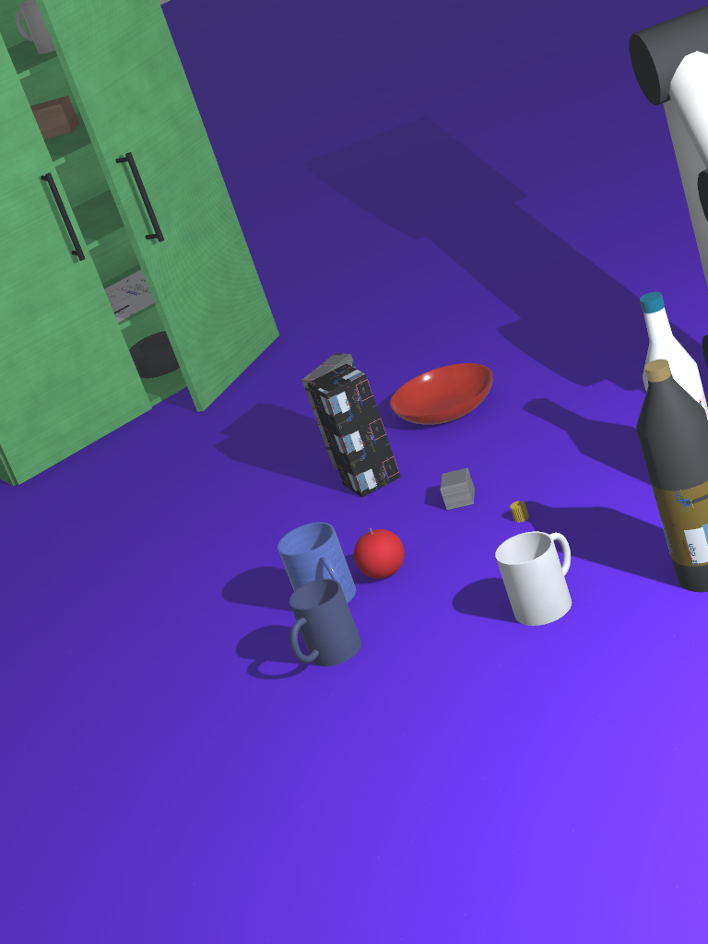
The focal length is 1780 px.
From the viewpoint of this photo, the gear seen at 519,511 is 2.60 m away.
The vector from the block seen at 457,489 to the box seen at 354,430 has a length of 0.21 m.
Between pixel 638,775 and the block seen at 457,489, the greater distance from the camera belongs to the block seen at 457,489.
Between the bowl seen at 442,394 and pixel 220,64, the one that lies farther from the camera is pixel 220,64.
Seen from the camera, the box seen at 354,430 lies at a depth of 2.79 m.
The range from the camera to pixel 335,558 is 2.53 m.
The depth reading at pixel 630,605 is 2.33 m.
